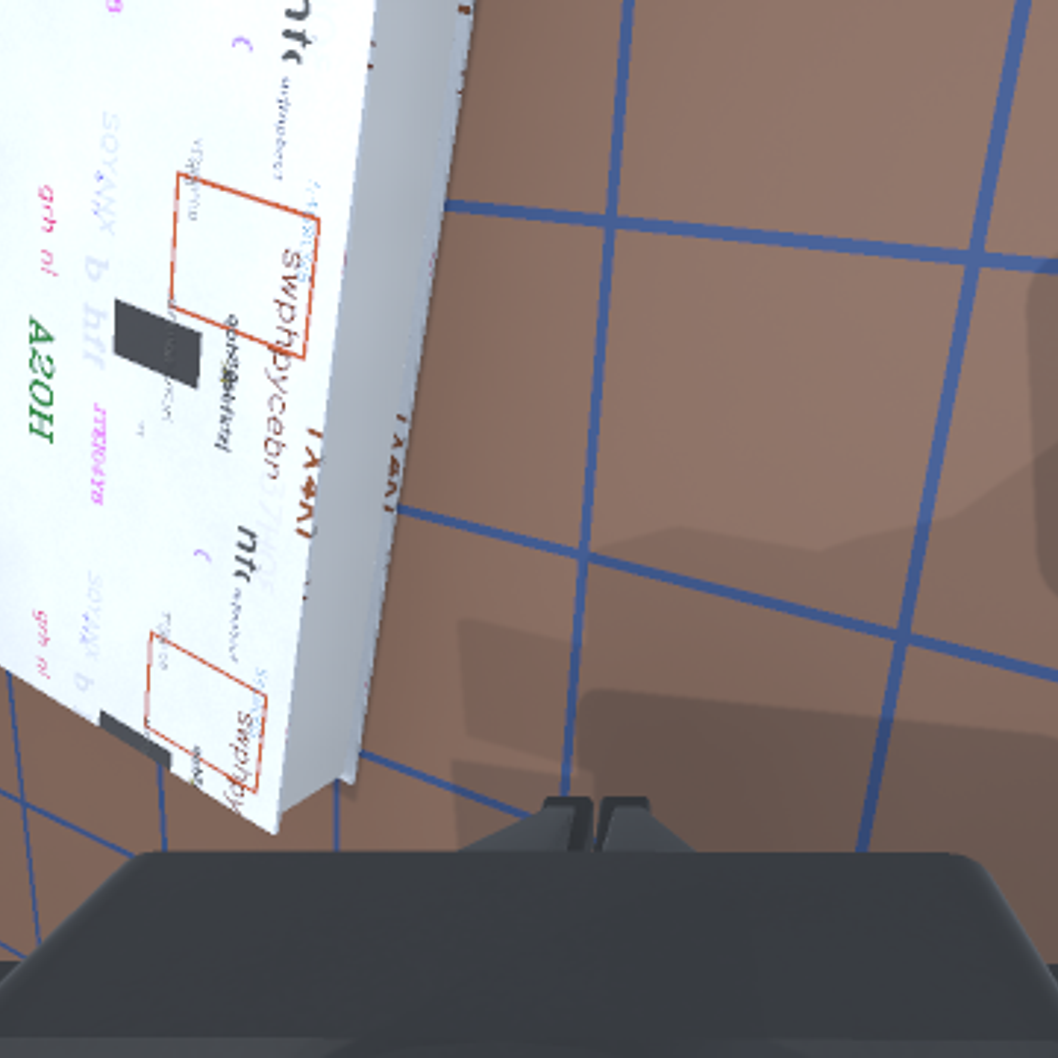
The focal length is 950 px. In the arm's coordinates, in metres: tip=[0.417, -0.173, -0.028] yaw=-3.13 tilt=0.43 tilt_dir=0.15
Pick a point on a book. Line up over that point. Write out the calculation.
Book: at (98, 339)
Spot straight below the gripper: (637, 780)
Offset right in the image ~ -0.088 m
Offset up in the image ~ 0.069 m
Image right, in the arm's axes = (cos(yaw), sin(yaw)) = (cos(-3.13), sin(-3.13)) = (-1.000, -0.012)
Image up, in the arm's axes = (-sin(yaw), cos(yaw)) = (0.012, -1.000)
Move = offset right * image right + offset up * image up = -0.088 * (-1.000, -0.012) + 0.069 * (0.012, -1.000) = (0.089, -0.068) m
Target = tip + move = (0.417, -0.173) + (0.089, -0.068) = (0.506, -0.241) m
Length of the move = sqrt(0.089**2 + (-0.068)**2) = 0.112 m
Lined up already (within 0.02 m)? 0.112 >= 0.02, so no
